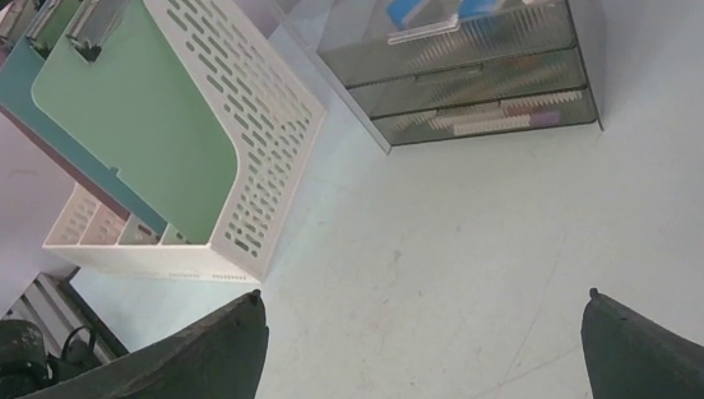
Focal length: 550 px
[request] The spot at pixel (343, 384) — depth (inches)?
[reply] Its depth is about 20.6in.
[request] How far from the camera would you say the spot at pixel (68, 142) is (inches)?
[reply] 22.7in or so.
[request] Quick one: depth of the spot at pixel (334, 393) (inches)?
[reply] Maybe 20.6in.
